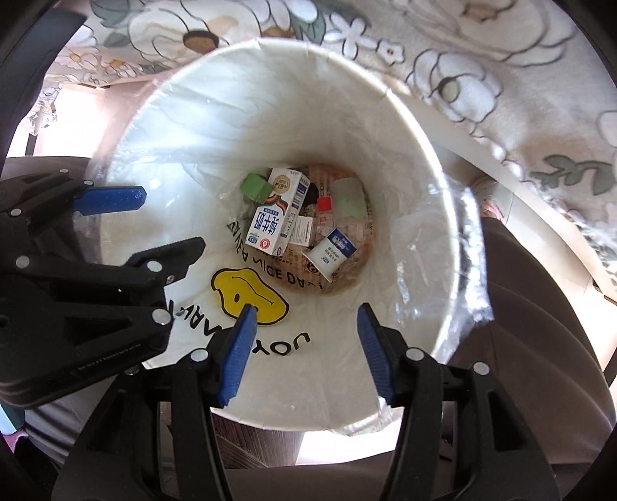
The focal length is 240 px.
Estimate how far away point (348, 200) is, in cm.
32.4
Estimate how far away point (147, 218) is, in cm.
17.5
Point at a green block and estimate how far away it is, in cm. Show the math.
Pixel: (255, 187)
Opposite edges: (249, 198), (263, 178)
Size in the image = √((263 - 249)² + (198 - 178)²) = 24 px
True size ≈ 3.2 cm
Depth = focal length × true size / size in the image = 240 × 3.2 / 24 = 32.0 cm
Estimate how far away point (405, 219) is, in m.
0.098
